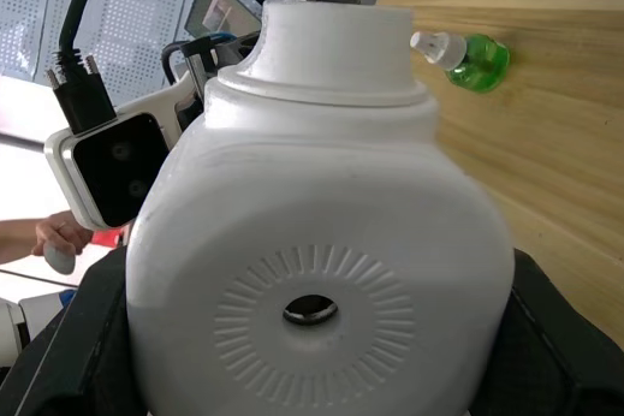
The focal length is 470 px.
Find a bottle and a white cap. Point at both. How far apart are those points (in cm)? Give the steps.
Bottle: at (474, 61), depth ≈ 38.7 cm
White cap: at (444, 49), depth ≈ 38.4 cm
Offset in the image plane ≈ 2.8 cm
Depth offset = 38.7 - 38.4 = 0.3 cm
Total distance = √(offset in the image plane² + depth offset²) = √(2.8² + 0.3²) = 2.8 cm
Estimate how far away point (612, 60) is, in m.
0.306
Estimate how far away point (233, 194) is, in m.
0.061
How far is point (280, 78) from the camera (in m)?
0.067
